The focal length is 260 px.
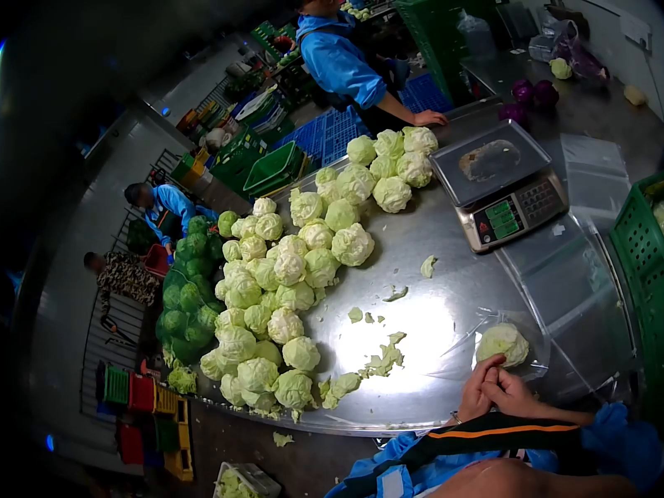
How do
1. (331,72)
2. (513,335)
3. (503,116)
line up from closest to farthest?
1. (513,335)
2. (503,116)
3. (331,72)

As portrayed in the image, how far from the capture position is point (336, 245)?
82.2 centimetres

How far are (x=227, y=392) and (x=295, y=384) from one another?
0.349 metres

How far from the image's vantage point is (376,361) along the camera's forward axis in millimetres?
679

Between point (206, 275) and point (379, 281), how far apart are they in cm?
119.7

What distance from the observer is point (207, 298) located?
1.206m

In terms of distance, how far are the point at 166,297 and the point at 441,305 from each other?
1.360 m

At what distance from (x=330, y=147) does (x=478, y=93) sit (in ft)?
6.311

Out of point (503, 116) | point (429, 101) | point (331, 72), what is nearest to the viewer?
point (503, 116)

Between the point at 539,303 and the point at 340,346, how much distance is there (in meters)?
0.608

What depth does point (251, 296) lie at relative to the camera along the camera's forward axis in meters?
0.900

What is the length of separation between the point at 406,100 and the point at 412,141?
2.211m

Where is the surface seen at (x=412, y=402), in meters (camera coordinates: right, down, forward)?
(0.209, 0.411, 0.567)

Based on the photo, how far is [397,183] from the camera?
79.9cm

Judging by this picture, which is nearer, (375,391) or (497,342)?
(497,342)

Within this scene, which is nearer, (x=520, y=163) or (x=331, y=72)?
(x=520, y=163)

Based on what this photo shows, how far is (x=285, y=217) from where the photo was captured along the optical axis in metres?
1.291

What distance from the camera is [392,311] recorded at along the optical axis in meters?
0.734

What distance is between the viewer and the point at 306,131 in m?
3.766

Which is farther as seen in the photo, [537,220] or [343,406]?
[343,406]

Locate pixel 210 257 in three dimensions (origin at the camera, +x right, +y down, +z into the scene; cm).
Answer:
(-76.5, 5.4, 148.1)

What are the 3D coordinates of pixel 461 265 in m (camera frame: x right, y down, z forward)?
(0.369, 0.049, 0.666)

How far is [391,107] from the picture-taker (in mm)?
933
